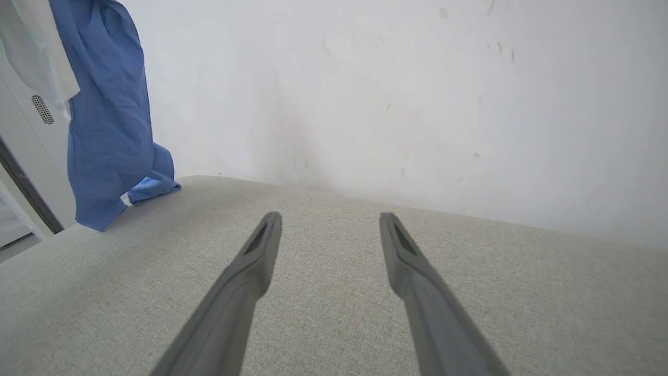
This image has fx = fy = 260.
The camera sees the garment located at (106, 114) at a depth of 34.1 centimeters.
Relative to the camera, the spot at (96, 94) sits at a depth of 32.6 centimeters.
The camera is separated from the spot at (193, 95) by 69.2 centimeters.
